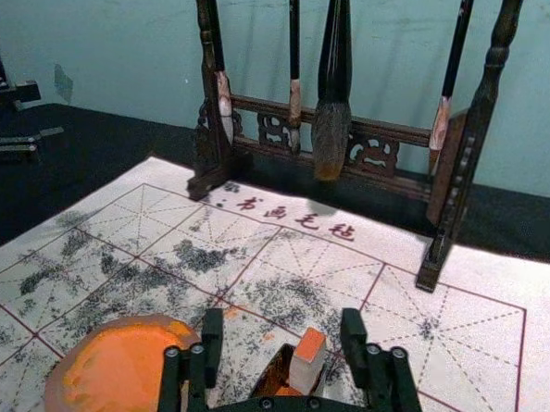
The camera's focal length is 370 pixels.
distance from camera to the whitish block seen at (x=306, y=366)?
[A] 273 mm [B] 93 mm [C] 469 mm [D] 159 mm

[D] 159 mm

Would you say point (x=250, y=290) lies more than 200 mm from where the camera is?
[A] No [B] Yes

[B] Yes

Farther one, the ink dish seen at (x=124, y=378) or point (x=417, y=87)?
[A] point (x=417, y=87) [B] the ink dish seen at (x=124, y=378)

[A] point (x=417, y=87)

